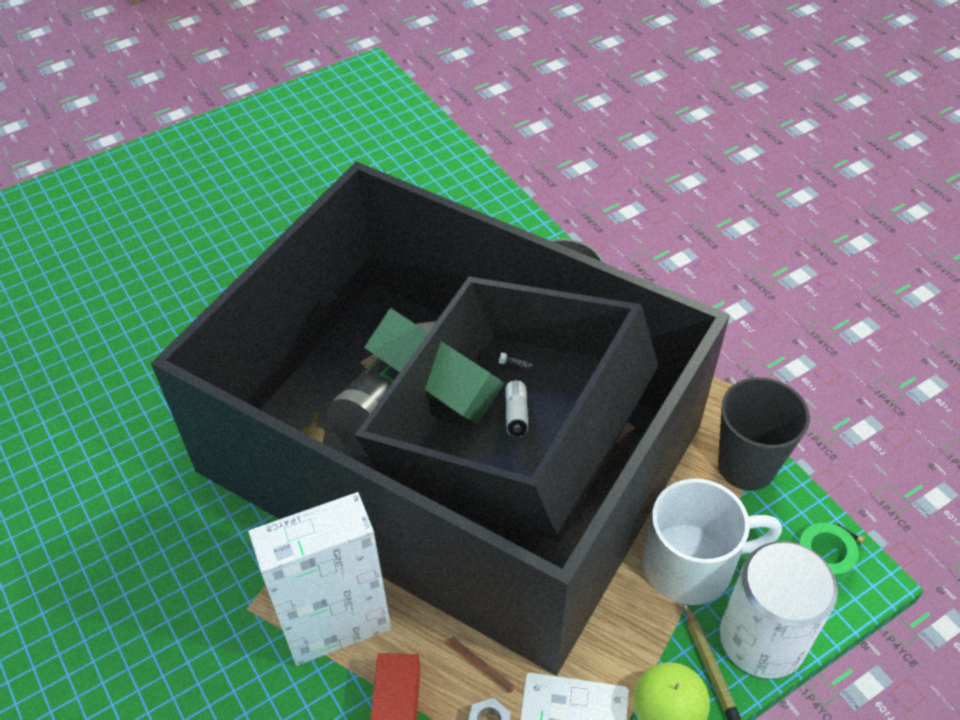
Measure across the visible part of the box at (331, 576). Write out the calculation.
Physical size ≈ 8.5 cm
Opposite edges: (271, 598), (378, 560)
Size in the image = √((378 − 271)² + (598 − 560)²) = 114 px
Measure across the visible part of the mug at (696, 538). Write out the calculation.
Physical size ≈ 10.7 cm
Opposite edges: (651, 584), (736, 498)
Size in the image = √((736 − 651)² + (584 − 498)²) = 121 px
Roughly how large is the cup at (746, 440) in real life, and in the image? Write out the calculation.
Physical size ≈ 10.4 cm
Opposite edges: (722, 475), (785, 384)
Size in the image = √((785 − 722)² + (475 − 384)²) = 111 px
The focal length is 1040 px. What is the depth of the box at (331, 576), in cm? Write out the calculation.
Depth = focal length × physical size / size in the image = 1040 × 8.5 / 114 = 77.5 cm
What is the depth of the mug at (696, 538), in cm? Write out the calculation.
Depth = focal length × physical size / size in the image = 1040 × 10.7 / 121 = 92.0 cm
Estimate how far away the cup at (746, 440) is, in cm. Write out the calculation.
Depth = focal length × physical size / size in the image = 1040 × 10.4 / 111 = 97.4 cm
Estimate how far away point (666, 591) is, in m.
0.920
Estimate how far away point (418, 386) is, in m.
0.909
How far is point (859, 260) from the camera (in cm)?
236.6
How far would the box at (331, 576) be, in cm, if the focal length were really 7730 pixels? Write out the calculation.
Depth = focal length × physical size / size in the image = 7730 × 8.5 / 114 = 576.4 cm
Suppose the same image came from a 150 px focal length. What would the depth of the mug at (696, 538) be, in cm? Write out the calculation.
Depth = focal length × physical size / size in the image = 150 × 10.7 / 121 = 13.3 cm
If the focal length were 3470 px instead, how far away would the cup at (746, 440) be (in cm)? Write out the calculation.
Depth = focal length × physical size / size in the image = 3470 × 10.4 / 111 = 325.1 cm
